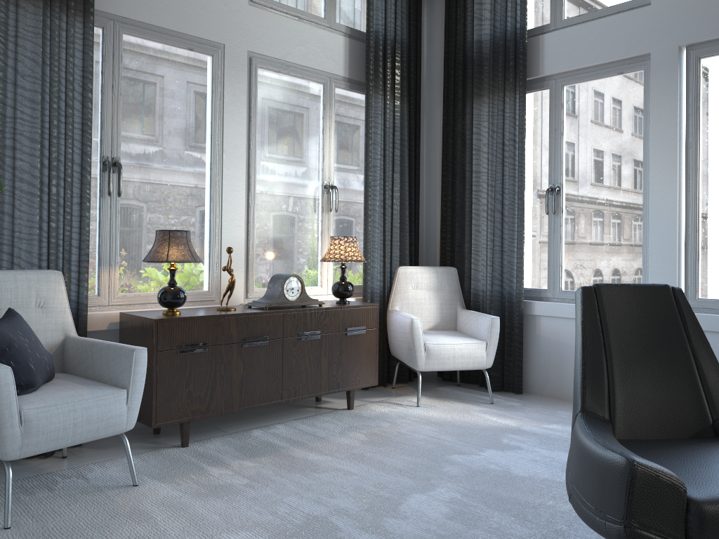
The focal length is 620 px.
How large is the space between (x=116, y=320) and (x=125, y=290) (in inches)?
7.3

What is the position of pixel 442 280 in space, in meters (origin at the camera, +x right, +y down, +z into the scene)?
(0.57, 0.25, 4.26)

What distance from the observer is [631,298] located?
7.01ft

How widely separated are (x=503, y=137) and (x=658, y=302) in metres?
2.22

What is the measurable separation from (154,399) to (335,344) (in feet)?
3.49

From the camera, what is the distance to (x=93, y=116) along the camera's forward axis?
10.0 ft

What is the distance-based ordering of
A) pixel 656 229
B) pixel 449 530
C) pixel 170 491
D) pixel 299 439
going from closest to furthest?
pixel 449 530 → pixel 170 491 → pixel 299 439 → pixel 656 229

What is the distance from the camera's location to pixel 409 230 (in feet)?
14.5

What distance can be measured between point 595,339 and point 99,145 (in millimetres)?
2433

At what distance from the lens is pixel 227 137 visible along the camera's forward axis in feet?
11.6

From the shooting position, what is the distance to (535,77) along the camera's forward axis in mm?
4124

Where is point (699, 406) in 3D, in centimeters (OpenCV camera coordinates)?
(109, 52, 200)

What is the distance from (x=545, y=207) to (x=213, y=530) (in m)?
2.94

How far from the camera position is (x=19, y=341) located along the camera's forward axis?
2.25 meters

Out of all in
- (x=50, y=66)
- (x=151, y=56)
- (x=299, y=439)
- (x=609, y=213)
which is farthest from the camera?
(x=609, y=213)

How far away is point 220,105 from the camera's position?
352cm

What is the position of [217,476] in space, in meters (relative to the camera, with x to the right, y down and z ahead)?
(-0.57, 0.93, 2.51)

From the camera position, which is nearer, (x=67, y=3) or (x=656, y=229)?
(x=67, y=3)

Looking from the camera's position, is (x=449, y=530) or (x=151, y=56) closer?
(x=449, y=530)

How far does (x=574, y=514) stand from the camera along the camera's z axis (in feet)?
7.19

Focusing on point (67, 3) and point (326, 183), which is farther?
point (326, 183)

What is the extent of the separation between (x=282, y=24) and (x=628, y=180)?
2.29 metres

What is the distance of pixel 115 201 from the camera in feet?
10.2
